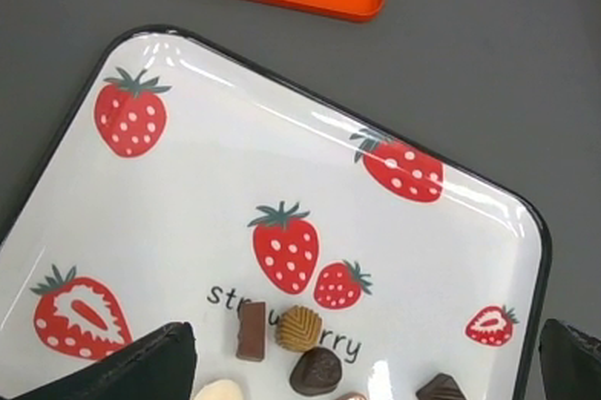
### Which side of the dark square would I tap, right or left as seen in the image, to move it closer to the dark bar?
right

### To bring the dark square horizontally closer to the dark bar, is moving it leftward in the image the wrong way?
no

